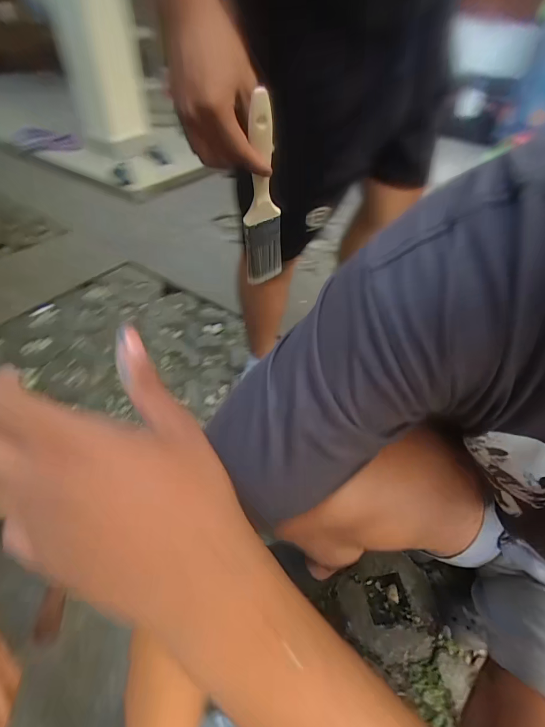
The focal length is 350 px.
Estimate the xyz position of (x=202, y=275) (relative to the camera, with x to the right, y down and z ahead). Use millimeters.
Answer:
(-373, -467, 1865)

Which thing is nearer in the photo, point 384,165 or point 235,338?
point 384,165

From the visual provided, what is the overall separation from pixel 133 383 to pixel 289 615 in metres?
0.132

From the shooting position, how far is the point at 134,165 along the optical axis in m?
1.929

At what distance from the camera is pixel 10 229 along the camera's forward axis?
155.6cm

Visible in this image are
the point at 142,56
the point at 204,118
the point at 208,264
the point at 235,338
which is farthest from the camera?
the point at 142,56

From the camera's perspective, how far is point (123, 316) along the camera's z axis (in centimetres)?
121.8

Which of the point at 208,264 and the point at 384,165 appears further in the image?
the point at 208,264

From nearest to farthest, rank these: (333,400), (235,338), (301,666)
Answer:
(301,666)
(333,400)
(235,338)

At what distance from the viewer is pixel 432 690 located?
1.969ft

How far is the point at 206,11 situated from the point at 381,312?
1.145 feet

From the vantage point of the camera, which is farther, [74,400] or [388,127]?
[74,400]

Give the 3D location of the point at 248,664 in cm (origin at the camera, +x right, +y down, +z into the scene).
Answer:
(-0.9, 11.9, 13.8)

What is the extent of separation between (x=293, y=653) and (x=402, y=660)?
2.221 ft

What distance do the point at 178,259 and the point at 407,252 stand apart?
1751 mm

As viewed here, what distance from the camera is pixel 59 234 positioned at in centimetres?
148.1

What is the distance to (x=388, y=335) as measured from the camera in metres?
0.188

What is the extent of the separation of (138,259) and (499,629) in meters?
1.836

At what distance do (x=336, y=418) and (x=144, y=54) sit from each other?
104.35 inches

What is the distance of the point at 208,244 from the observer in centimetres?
169.6

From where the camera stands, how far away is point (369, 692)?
0.469 feet

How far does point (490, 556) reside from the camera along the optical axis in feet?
1.454

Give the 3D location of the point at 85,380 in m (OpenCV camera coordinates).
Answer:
(-0.544, 0.051, 1.017)
